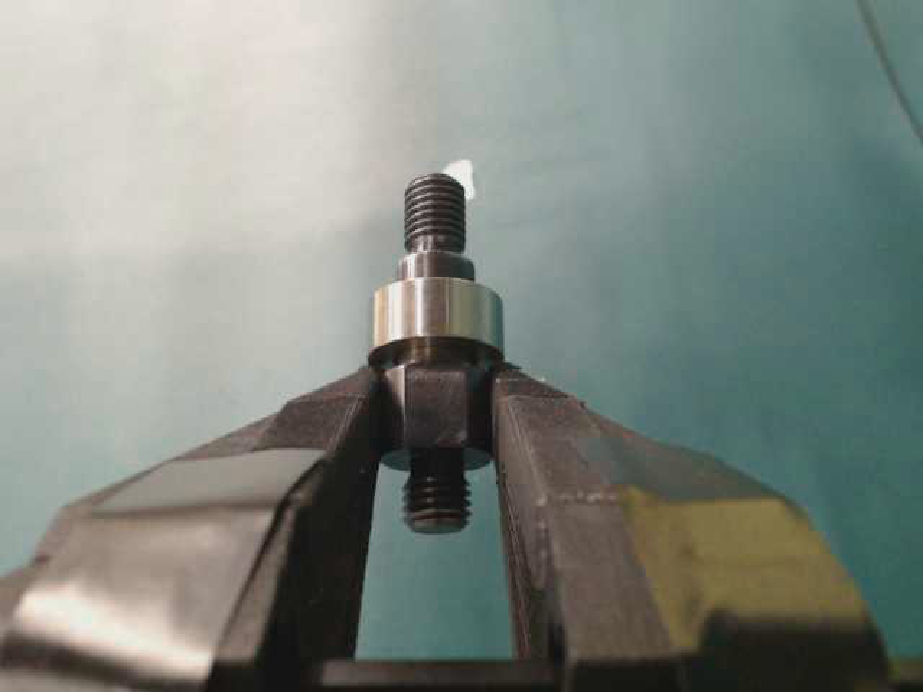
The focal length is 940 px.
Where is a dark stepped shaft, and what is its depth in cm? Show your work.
Location: (436, 215)
Edges: (434, 249), (436, 173)
Span in the image = √((436 - 434)² + (249 - 173)²) = 76 px
True span ≈ 1.3 cm
Distance from the camera = focal length × true span / span in the image = 940 × 1.3 / 76 = 16.1 cm
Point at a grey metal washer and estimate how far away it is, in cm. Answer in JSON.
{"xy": [436, 322], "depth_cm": 14.9}
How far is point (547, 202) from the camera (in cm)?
24.5
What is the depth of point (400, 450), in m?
0.141
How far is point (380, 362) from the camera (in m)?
0.154
